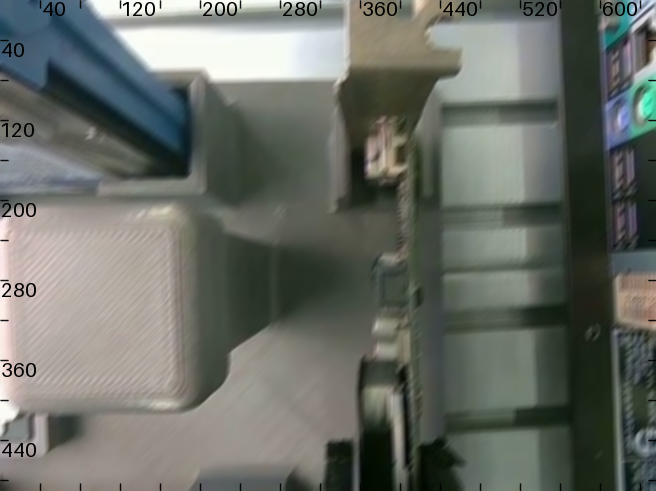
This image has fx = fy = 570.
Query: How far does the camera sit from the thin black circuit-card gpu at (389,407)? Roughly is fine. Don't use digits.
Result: fourteen centimetres
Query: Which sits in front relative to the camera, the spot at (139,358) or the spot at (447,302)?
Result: the spot at (139,358)
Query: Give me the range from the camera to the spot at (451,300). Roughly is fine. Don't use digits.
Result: twenty-two centimetres
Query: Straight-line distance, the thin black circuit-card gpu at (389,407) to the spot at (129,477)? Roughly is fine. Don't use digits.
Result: thirteen centimetres
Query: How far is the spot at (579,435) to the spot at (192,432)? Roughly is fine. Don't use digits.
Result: fourteen centimetres
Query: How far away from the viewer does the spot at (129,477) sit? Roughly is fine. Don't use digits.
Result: twenty-two centimetres
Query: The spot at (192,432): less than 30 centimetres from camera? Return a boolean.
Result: true
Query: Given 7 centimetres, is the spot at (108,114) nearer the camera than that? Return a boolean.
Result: false
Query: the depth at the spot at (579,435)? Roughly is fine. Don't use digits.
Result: twenty centimetres
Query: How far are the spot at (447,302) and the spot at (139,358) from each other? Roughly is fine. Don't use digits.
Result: sixteen centimetres
